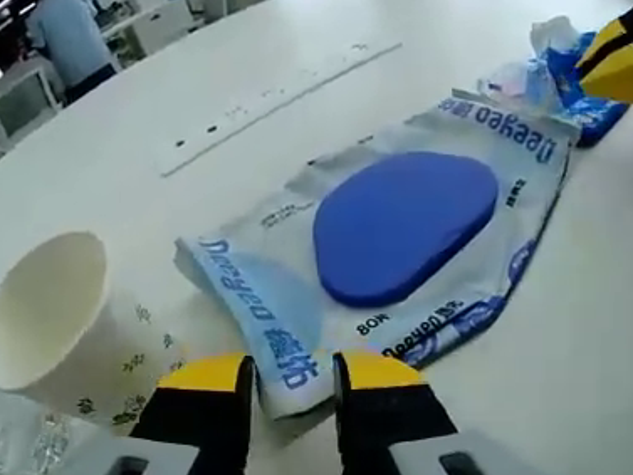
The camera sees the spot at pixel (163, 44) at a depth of 237.3 cm.
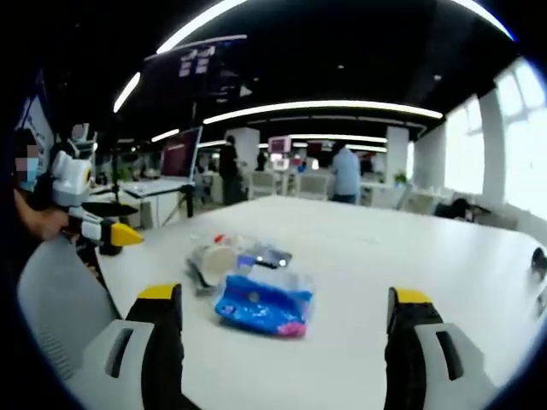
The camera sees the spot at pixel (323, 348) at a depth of 18.0 cm.
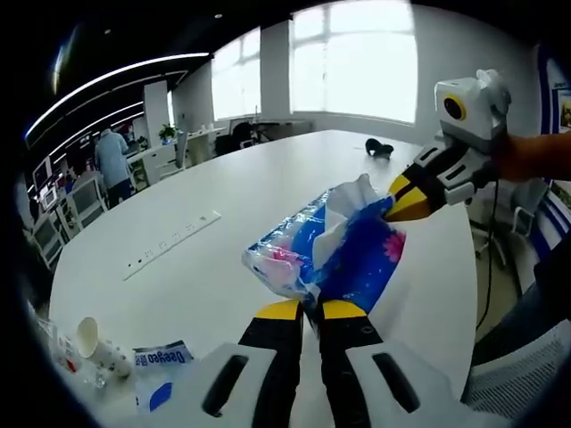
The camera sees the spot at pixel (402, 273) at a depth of 28.2 cm.
